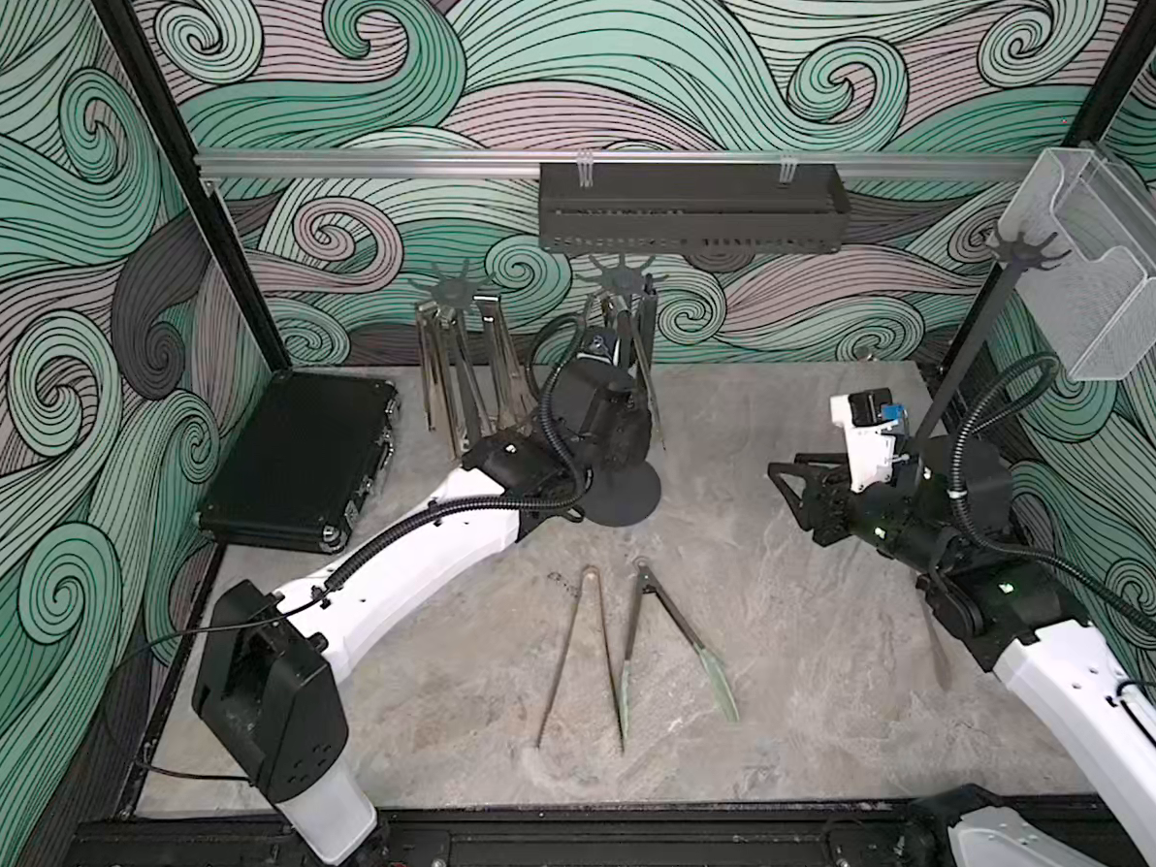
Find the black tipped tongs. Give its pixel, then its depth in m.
(647, 301), 0.782 m
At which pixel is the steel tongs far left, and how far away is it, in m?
(436, 318), 0.732 m
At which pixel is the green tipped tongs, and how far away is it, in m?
(644, 579), 0.964 m
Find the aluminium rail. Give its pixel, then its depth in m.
(214, 168), 0.965 m
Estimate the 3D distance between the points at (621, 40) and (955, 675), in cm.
89.5
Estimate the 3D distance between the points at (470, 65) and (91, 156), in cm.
45.1
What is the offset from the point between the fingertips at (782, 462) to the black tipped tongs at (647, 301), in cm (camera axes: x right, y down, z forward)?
-14.0, -17.7, 3.6
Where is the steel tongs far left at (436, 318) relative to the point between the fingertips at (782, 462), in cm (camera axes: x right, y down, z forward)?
-36.3, -15.0, -1.5
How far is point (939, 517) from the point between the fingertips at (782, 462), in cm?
19.7
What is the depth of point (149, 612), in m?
0.912
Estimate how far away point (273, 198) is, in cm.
103.5
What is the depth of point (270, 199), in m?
1.034
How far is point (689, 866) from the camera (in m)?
0.763
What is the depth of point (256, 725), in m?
0.445
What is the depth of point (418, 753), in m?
0.832
